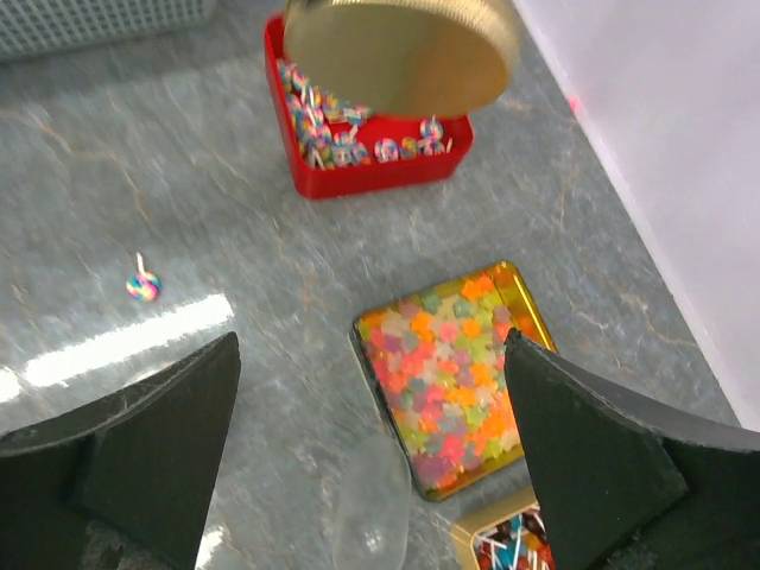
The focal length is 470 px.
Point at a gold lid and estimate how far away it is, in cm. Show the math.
Location: (407, 58)
Endpoints: (290, 58), (514, 58)
Apparent size = 514 - 290 = 224 px
Physical size ≈ 7.8 cm
Depth = focal length × physical size / apparent size = 470 × 7.8 / 224 = 16.4 cm
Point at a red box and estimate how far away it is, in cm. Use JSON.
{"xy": [317, 184], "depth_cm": 45.3}
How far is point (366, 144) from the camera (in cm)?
50.9
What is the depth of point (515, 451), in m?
0.43
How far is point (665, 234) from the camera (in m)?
0.54
